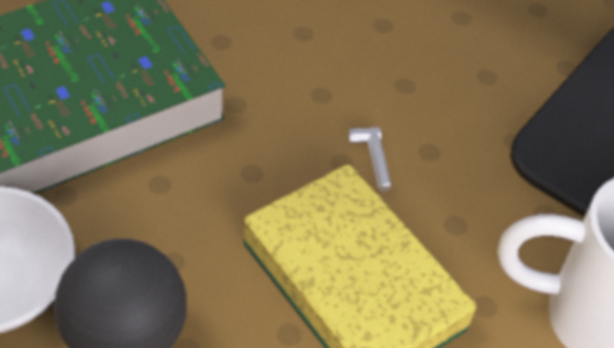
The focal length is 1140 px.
How far back from the lens is the ball at [120, 305]? about 53.9 cm
Estimate the distance between the camera and the point at [60, 20]. about 69.4 cm
Measure the ball at [120, 305] to the book at [54, 87], straight line. about 17.6 cm
Camera-to-book at [54, 87] range? about 66.0 cm
